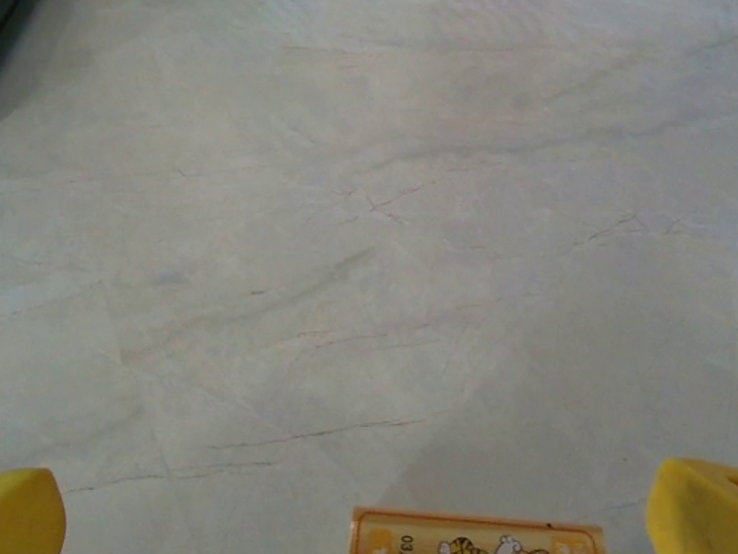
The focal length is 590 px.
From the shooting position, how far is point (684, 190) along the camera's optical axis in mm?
238

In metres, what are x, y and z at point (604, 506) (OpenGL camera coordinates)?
(0.063, -0.062, -0.159)

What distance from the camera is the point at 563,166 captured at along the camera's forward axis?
0.25 meters

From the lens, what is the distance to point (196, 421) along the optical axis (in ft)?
0.58

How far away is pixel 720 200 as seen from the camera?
0.766 feet

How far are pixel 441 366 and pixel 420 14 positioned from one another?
0.772ft

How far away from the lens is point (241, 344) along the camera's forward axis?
0.642 feet

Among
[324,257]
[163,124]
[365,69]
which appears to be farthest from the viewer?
[365,69]

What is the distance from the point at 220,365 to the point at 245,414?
21 mm

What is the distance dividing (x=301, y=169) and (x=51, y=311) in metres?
0.11

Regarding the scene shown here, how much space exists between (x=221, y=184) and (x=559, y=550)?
0.606 feet

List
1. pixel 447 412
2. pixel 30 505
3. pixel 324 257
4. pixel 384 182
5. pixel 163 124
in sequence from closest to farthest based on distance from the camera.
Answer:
1. pixel 30 505
2. pixel 447 412
3. pixel 324 257
4. pixel 384 182
5. pixel 163 124

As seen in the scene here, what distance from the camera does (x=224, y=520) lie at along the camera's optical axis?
0.16m

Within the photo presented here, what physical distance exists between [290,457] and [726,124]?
0.776 feet

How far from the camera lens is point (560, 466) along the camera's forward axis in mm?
167

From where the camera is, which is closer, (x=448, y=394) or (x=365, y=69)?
(x=448, y=394)

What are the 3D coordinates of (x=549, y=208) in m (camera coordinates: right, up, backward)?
(0.071, 0.027, -0.233)

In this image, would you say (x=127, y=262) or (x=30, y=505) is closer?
(x=30, y=505)

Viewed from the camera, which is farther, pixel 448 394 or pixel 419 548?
pixel 448 394

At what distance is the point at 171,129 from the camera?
0.28 meters

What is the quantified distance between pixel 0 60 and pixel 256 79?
0.15m

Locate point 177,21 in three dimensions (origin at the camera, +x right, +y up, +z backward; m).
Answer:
(-0.115, 0.152, -0.344)

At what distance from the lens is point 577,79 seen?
11.44 inches
